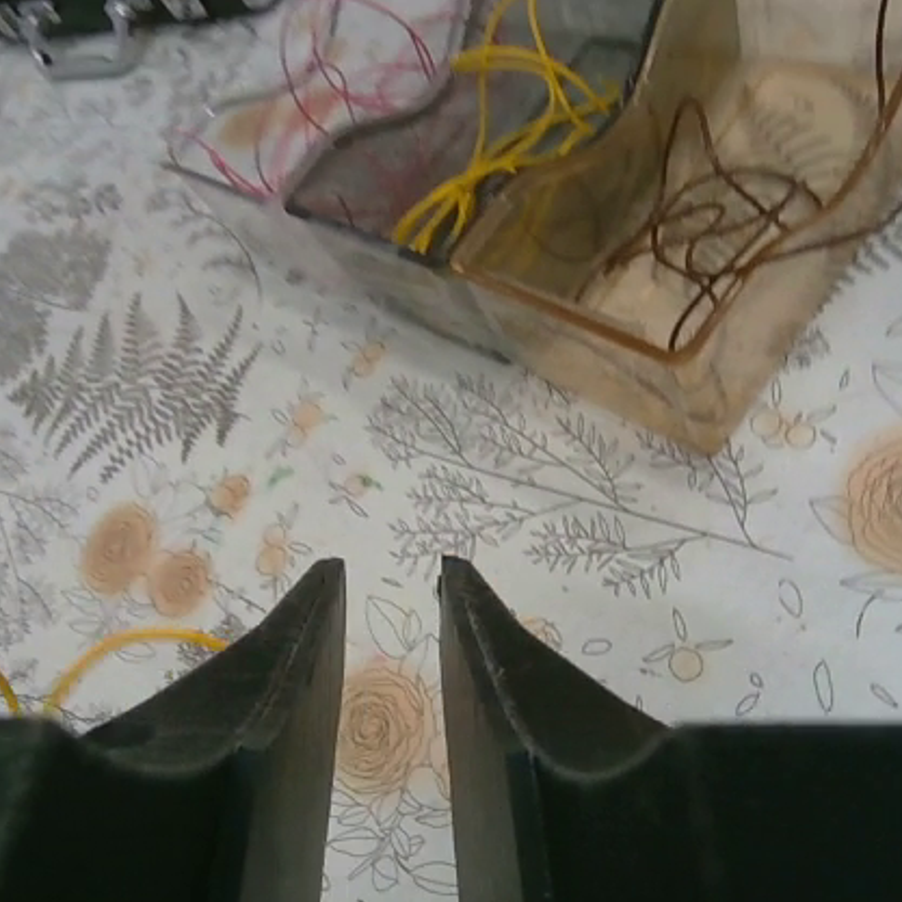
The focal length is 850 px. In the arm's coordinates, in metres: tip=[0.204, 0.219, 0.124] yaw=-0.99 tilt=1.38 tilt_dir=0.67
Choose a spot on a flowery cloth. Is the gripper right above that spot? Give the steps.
Flowery cloth: at (35, 418)
Where the gripper would land: (579, 708)
Offset right in the picture ≈ -0.256 m
Offset up in the picture ≈ 0.164 m
Picture right, in the arm's axes = (cos(yaw), sin(yaw)) = (cos(-0.99), sin(-0.99)) = (0.549, -0.836)
Picture up, in the arm's axes = (-sin(yaw), cos(yaw)) = (0.836, 0.549)
Move = offset right * picture right + offset up * picture up = -0.256 * (0.549, -0.836) + 0.164 * (0.836, 0.549) = (-0.003, 0.304) m
Target = tip + move = (0.204, 0.219) + (-0.003, 0.304) = (0.201, 0.523) m
Length of the move = sqrt((-0.003)^2 + 0.304^2) = 0.304 m
Lined up (within 0.02 m)? 0.304 >= 0.02, so no
